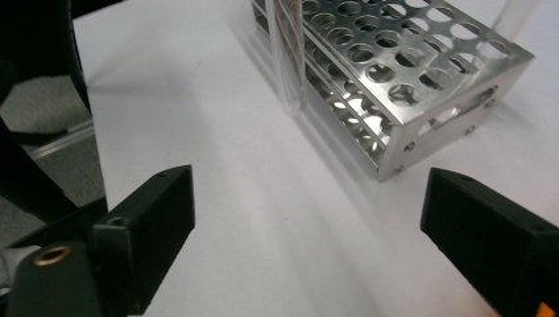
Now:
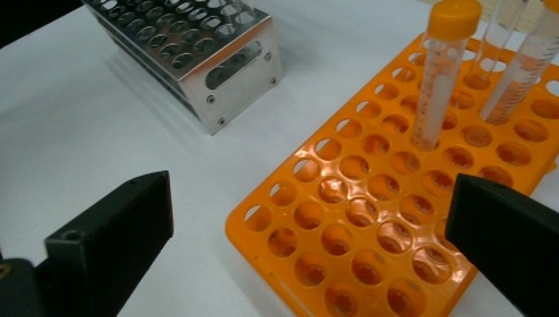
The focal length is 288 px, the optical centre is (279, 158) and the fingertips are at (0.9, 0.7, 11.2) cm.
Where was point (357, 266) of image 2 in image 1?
out of view
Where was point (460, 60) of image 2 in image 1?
out of view
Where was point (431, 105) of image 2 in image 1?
out of view
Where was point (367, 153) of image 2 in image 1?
out of view
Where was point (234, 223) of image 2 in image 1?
out of view
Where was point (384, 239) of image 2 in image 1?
out of view
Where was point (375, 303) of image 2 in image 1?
out of view
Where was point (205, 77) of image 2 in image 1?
[425, 123]
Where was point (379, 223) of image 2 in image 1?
out of view
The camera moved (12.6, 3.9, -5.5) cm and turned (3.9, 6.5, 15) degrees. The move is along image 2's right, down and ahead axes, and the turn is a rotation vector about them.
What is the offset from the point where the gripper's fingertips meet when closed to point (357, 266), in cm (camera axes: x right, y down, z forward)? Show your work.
Same point in image 1: out of view, so can't triangulate
Estimated depth ≈ 15.9 cm
Right of the camera = (x − centre x) × depth / focal length = (357 − 279) × 15.9 / 288 = 4.3 cm
Down from the camera = (y − centre y) × depth / focal length = (266 − 158) × 15.9 / 288 = 6.0 cm
From the fingertips = (right, down, depth) − fingertips = (4.3, 6.0, 15.9) − (0.9, 0.7, 11.2) = (3.4, 5.3, 4.7) cm
Would the fingertips close on that exact spot? no
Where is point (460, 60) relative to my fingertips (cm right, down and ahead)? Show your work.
Same point in image 1: out of view, so can't triangulate
Estimated depth ≈ 14.2 cm
Right of the camera ≈ 9.1 cm
Down from the camera ≈ -4.9 cm
From the fingertips = (right, down, depth) − fingertips = (9.1, -4.9, 14.2) − (0.9, 0.7, 11.2) = (8.2, -5.6, 3.0) cm
Would the fingertips close on that exact spot? no
